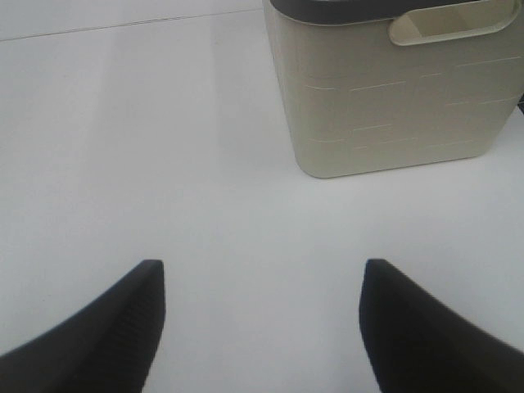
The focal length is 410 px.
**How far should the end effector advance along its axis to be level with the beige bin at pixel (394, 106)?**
Approx. 25.3 cm.

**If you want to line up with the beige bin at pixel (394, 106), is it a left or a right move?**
Right, judging by the image.

